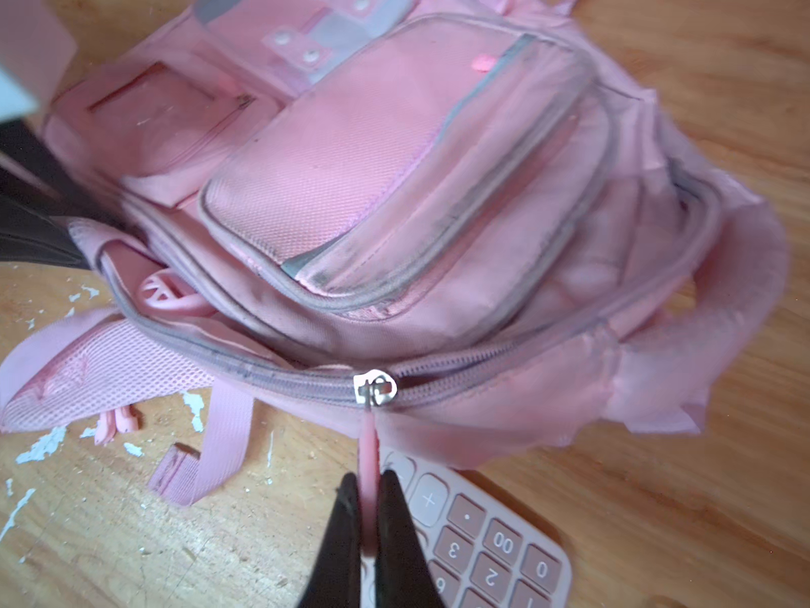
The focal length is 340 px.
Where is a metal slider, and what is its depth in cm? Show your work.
Position in the image: (374, 389)
Endpoints: (354, 391), (396, 384)
Apparent size = √((396 − 354)² + (391 − 384)²) = 43 px
True size ≈ 1.5 cm
Depth = focal length × true size ÷ apparent size = 340 × 1.5 ÷ 43 = 11.9 cm
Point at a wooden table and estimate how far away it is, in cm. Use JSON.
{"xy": [736, 474], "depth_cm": 19.8}
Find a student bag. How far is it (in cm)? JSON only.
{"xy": [368, 174], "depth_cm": 16.7}
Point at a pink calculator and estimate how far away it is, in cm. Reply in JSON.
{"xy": [488, 542], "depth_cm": 18.6}
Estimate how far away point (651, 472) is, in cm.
20.2
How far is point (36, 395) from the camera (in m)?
0.20
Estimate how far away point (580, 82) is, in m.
0.18
